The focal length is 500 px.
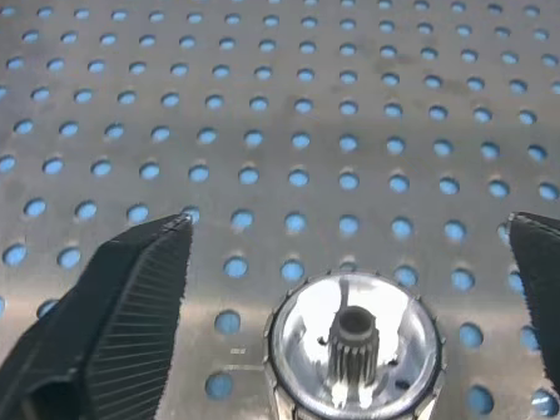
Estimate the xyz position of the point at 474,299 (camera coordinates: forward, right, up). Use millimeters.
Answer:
(174, 68, -31)

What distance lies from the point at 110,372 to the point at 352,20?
0.232 meters

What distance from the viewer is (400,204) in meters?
0.195

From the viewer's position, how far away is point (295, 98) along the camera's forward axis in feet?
0.738

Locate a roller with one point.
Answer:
(355, 366)

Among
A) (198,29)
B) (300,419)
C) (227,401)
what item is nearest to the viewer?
(300,419)

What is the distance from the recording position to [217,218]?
0.192 m

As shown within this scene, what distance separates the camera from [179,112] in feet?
0.723

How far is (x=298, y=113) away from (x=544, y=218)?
0.140 m

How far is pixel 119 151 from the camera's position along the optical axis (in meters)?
0.210

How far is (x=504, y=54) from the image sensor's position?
243 millimetres

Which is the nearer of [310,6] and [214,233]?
[214,233]

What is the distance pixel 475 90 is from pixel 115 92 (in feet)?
0.550

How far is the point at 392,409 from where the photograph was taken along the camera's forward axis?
12.2cm

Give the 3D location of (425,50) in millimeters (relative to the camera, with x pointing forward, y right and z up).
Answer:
(245, 74, 81)

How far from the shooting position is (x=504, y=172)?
203 mm

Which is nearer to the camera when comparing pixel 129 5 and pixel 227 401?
pixel 227 401

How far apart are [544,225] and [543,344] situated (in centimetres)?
2.2
